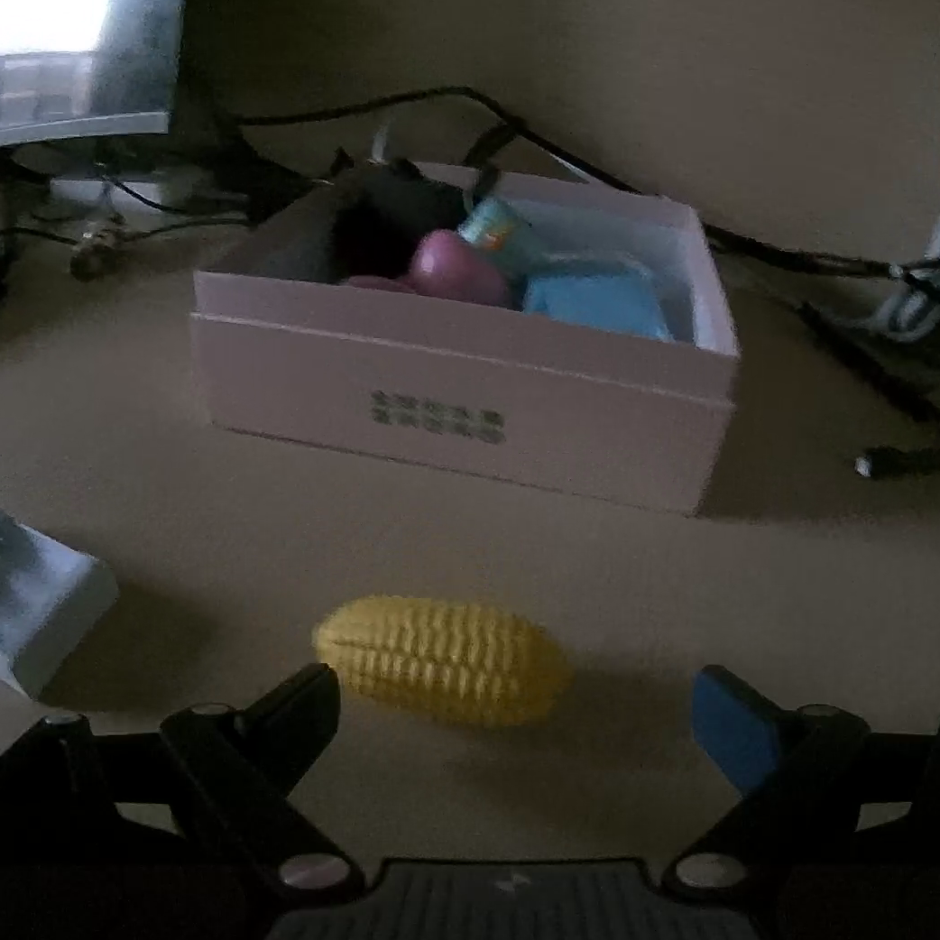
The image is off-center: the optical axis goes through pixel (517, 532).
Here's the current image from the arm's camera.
With the camera at the origin and axes x right, y down, z forward, what are the coordinates of the pink toy in inches?
(-1.1, -4.2, 10.8)

Please provide the camera-relative position of the yellow toy corn cob as an (x, y, z) triple in inches, using the convention x right, y down, z forward.
(-0.7, 1.2, 5.7)

